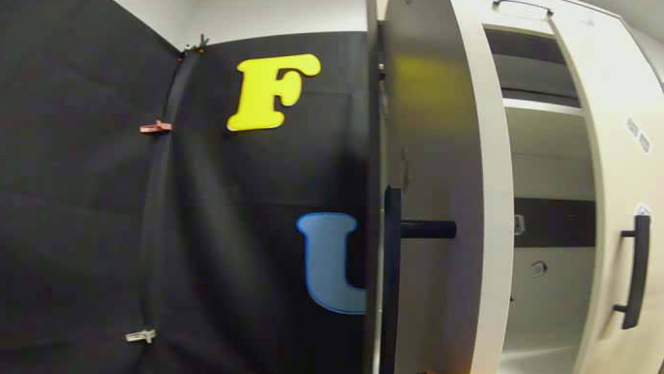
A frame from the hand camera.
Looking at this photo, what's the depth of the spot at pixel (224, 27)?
Maybe 113 centimeters.
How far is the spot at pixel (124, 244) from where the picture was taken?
70 centimeters.
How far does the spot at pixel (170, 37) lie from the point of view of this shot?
The depth is 112 centimeters.
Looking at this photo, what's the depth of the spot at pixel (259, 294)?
Around 81 centimeters.
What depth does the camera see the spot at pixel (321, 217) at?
The depth is 86 centimeters.
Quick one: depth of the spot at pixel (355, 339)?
It's about 77 centimeters away.
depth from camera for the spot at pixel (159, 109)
Roughly 90 centimeters from the viewpoint.
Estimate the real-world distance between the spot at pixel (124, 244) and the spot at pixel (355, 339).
It comes to 72 centimeters.
